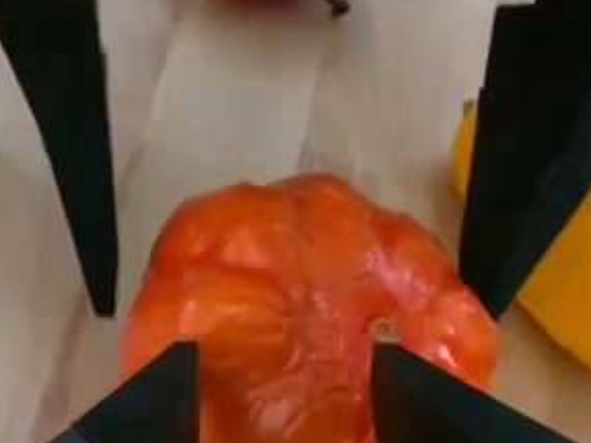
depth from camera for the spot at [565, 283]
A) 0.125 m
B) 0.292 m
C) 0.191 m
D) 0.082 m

C

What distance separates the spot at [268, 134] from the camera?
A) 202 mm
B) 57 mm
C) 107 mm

A

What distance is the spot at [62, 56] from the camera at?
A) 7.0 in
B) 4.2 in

B

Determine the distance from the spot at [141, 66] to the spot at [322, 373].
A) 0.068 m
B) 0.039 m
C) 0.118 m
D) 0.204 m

C

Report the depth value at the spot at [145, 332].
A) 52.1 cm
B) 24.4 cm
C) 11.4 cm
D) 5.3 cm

C

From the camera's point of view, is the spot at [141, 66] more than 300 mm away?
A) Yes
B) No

B

